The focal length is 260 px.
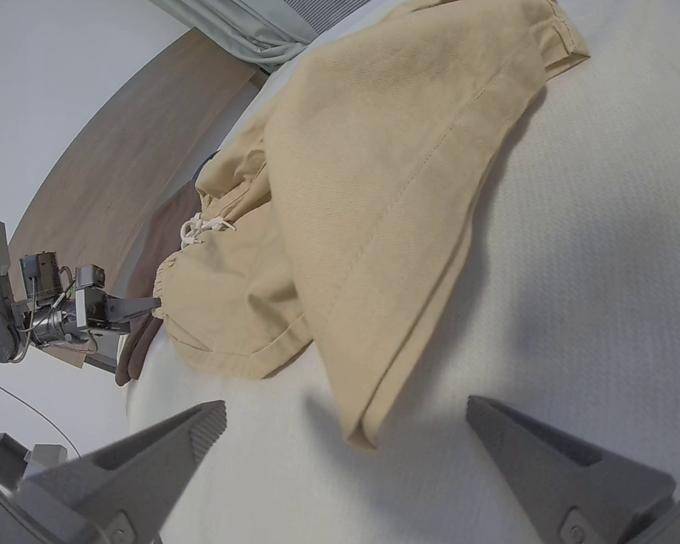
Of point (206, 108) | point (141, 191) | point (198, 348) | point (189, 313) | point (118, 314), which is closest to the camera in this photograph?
point (198, 348)

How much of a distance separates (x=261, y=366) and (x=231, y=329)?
61 millimetres

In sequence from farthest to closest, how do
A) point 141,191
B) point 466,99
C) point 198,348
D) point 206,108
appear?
point 206,108
point 141,191
point 198,348
point 466,99

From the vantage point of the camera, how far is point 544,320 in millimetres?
67

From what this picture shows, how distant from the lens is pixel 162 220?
19.32 inches

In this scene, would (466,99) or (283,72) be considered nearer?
(466,99)

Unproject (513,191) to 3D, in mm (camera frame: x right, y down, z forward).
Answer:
(68, -32, 90)

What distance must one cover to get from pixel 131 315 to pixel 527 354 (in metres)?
0.371

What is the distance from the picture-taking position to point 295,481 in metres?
0.098

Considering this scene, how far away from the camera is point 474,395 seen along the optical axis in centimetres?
7.1

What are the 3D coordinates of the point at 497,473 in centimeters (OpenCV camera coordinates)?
(4.4, 5.7, 5.7)

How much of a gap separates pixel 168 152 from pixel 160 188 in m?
0.145

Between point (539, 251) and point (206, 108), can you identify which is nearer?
point (539, 251)

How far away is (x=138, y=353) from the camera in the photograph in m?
0.377

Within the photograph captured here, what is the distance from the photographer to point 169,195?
2.767ft

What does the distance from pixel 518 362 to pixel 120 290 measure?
40.16 inches

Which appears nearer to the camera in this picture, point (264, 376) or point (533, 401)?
point (533, 401)

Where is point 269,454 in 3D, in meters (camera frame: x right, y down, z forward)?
(-0.035, 0.090, 0.114)

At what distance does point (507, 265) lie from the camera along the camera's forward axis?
8.2 cm

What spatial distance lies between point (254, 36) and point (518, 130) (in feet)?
4.373

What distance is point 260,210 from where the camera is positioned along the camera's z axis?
0.256m

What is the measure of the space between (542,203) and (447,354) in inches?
2.54

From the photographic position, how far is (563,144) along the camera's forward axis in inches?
3.16
